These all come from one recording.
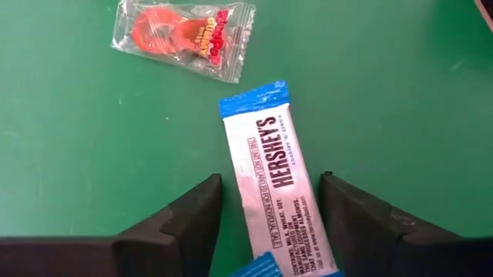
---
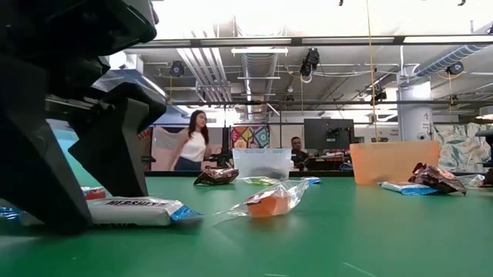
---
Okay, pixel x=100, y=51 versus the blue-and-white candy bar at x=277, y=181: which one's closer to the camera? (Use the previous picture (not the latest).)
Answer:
blue-and-white candy bar at x=277, y=181
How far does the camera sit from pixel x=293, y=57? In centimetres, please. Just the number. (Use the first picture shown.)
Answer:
12.3
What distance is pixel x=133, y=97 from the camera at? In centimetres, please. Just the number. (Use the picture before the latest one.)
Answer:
12.0
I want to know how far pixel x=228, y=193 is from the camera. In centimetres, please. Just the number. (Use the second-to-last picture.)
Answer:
10.6
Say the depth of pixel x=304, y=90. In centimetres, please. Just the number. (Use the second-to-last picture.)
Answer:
11.8
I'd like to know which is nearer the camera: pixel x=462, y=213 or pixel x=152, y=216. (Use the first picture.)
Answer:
pixel x=152, y=216
